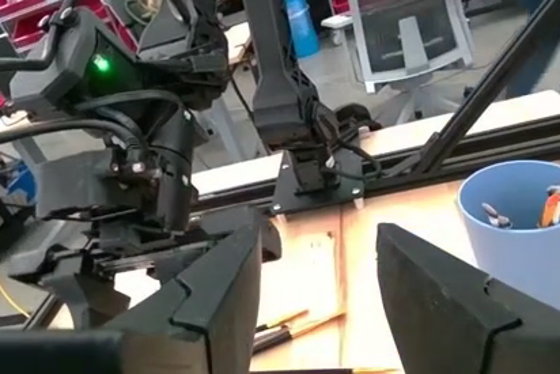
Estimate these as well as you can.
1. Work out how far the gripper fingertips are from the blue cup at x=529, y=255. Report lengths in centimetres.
~24.7 cm.
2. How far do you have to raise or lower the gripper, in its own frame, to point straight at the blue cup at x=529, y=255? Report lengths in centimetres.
Down by 10.0 cm.
